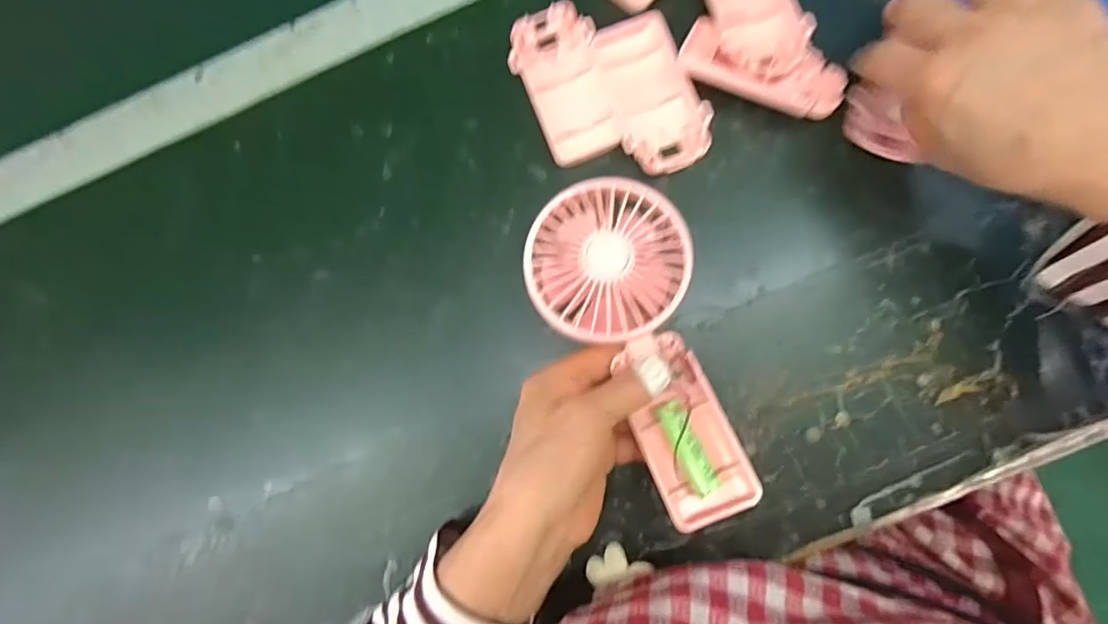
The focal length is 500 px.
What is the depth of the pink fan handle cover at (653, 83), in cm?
30.8
